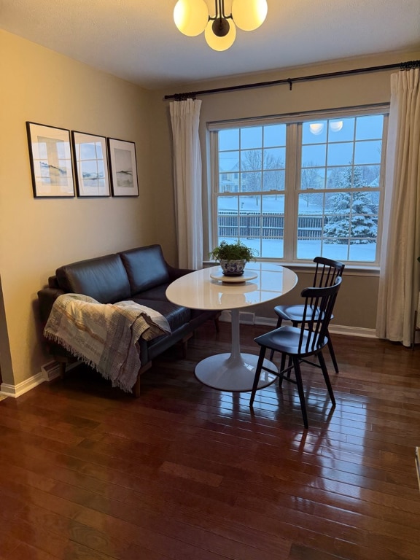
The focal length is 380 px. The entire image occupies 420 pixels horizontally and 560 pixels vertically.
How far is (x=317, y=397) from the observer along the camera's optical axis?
106 inches

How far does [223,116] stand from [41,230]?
2.27 metres

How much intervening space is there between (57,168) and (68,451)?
2.16 meters

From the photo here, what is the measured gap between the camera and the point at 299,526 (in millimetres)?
1659

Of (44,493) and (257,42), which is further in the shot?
(257,42)

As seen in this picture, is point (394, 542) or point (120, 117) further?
point (120, 117)

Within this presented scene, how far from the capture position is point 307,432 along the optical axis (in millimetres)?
2307

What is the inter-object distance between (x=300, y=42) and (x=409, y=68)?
1.00 meters

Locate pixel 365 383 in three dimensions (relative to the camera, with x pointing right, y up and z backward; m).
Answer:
(1.18, -0.78, -2.87)

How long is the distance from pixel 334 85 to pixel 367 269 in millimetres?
1786

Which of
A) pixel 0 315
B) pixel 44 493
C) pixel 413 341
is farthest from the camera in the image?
pixel 413 341

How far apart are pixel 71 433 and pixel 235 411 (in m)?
1.05

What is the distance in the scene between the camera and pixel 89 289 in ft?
10.1

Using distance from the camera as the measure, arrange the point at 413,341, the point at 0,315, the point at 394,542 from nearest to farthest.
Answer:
the point at 394,542, the point at 0,315, the point at 413,341

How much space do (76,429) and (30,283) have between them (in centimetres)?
121

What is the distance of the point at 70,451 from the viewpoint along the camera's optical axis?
2197 millimetres

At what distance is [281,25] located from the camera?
274cm

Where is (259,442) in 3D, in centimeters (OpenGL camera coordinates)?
(29, -96, -222)

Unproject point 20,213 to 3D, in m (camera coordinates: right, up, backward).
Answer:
(-1.41, 0.50, -2.83)

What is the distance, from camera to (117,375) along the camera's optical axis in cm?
270

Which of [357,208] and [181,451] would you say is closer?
[181,451]

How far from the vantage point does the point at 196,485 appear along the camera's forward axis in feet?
6.26

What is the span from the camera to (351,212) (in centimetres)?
385
